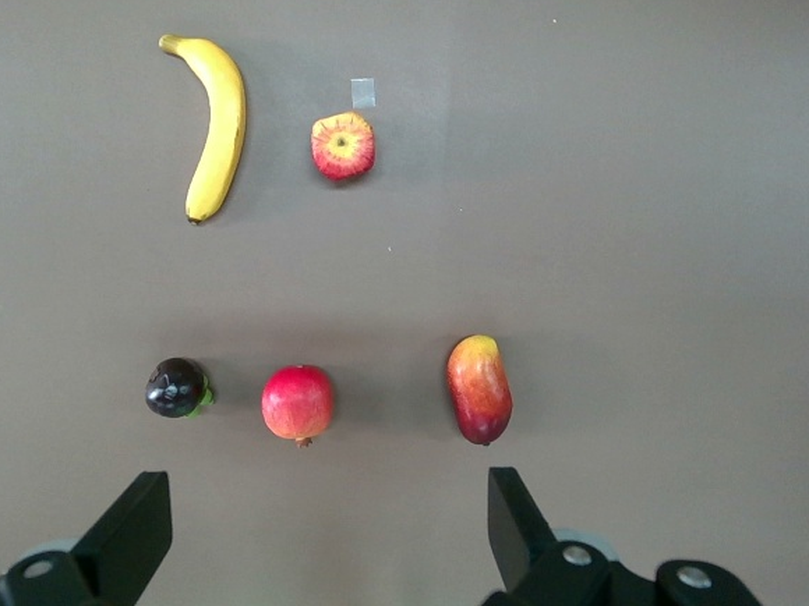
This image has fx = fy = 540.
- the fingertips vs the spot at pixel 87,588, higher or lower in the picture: higher
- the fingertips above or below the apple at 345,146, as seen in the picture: below
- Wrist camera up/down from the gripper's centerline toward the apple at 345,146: up
